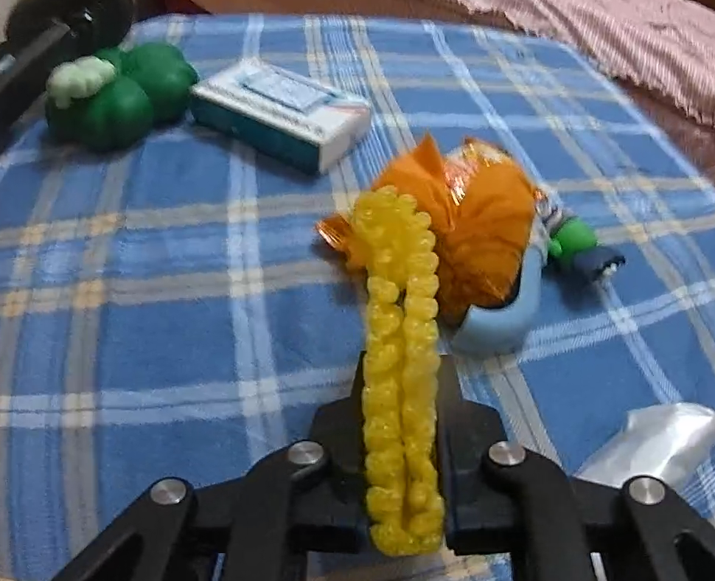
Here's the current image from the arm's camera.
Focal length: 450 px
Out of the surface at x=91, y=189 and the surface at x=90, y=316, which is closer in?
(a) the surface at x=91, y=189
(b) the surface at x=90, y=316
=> b
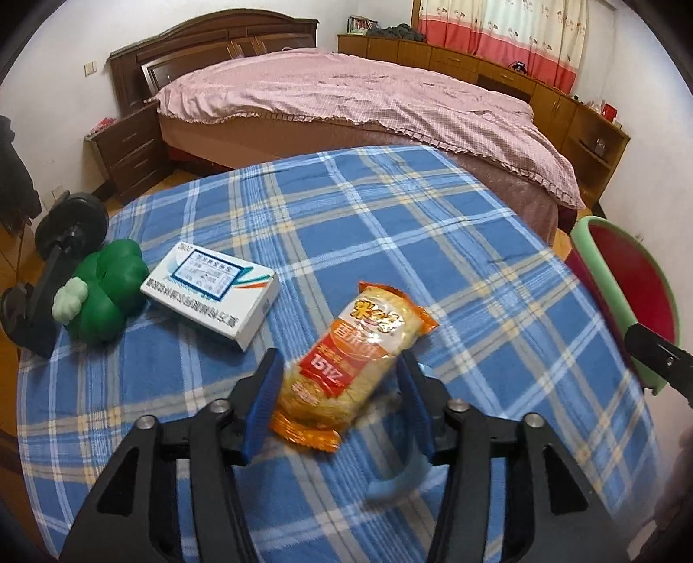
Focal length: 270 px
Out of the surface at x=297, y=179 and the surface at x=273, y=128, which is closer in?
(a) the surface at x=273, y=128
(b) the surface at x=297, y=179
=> b
